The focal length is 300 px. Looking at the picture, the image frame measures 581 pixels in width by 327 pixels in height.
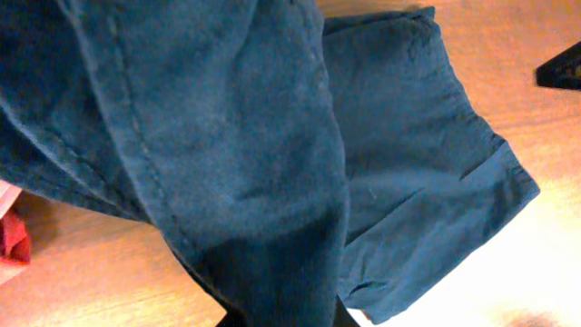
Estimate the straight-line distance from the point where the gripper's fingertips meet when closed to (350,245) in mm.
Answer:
204

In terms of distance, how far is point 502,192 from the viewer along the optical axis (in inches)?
13.33

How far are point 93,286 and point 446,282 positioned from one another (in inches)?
13.56

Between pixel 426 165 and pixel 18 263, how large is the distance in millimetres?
365

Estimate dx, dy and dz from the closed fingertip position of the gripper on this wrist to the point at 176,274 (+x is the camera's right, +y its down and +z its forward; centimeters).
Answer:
(-10.1, 6.4, 16.4)

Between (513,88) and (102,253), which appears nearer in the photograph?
(102,253)

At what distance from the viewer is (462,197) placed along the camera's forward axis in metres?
0.325

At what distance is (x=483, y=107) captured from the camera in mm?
351

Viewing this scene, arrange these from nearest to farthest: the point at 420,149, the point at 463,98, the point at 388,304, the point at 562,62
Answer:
the point at 562,62, the point at 388,304, the point at 420,149, the point at 463,98

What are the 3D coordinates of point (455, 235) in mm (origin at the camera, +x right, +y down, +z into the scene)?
(177, 77, 317)

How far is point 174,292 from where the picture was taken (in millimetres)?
258

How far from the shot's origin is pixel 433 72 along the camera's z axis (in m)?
0.332

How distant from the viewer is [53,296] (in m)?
0.237

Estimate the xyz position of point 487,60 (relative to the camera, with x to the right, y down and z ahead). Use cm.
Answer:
(24.1, -12.8, 35.9)

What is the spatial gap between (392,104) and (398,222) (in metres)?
0.125

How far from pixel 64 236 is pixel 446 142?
379mm

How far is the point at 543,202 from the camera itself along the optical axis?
0.360m

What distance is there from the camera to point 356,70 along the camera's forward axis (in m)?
0.309

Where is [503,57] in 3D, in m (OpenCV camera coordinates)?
(0.265, -0.134, 0.365)

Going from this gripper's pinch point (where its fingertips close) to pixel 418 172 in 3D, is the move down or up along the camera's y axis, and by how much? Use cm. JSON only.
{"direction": "up", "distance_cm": 2.6}

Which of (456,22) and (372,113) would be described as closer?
(372,113)

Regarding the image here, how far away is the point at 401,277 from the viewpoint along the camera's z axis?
0.955 ft

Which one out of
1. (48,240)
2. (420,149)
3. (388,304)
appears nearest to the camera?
(48,240)

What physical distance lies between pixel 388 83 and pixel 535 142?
8.44 inches

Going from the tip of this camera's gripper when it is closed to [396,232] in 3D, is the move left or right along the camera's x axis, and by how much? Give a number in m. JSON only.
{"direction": "right", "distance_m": 0.106}

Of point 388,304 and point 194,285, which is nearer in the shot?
point 194,285

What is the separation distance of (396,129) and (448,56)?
0.400 ft
